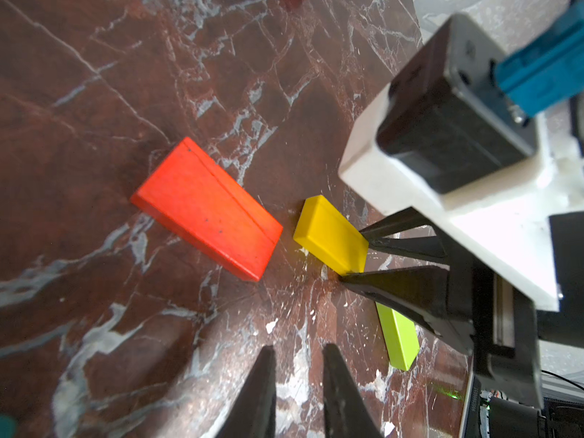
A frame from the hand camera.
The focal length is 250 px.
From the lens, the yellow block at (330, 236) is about 15.3 cm away.
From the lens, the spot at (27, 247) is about 7.8 cm away.
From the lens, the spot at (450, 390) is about 29.3 cm away.
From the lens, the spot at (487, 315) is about 10.0 cm away.
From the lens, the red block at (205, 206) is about 10.2 cm away.
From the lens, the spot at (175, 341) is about 10.1 cm away.
